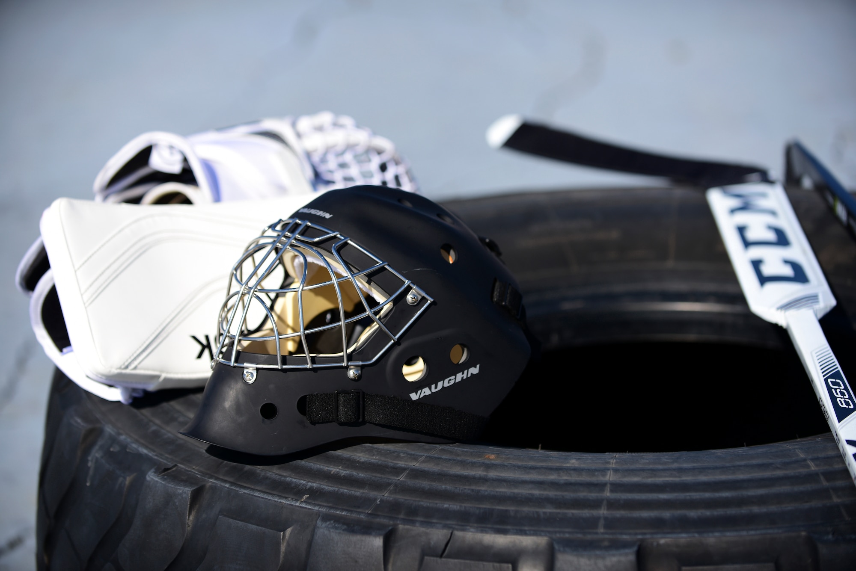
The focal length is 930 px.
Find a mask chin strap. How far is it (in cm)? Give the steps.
Position in the image: (393, 414)
Edge pixels: (306, 402), (482, 426)
Apparent size = √((482 - 306)² + (426 - 402)²) = 178 px
Actual size ≈ 14.2 cm
Depth = focal length · actual size / apparent size = 930 · 14.2 / 178 = 74.2 cm
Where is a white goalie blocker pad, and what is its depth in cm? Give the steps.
Position in the image: (141, 286)
Edge pixels: (49, 356), (310, 194)
Apparent size = √((310 - 49)² + (356 - 194)²) = 307 px
Actual size ≈ 27.3 cm
Depth = focal length · actual size / apparent size = 930 · 27.3 / 307 = 82.7 cm
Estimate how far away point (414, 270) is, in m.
0.744
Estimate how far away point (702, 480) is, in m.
0.682
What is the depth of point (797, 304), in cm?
92.3
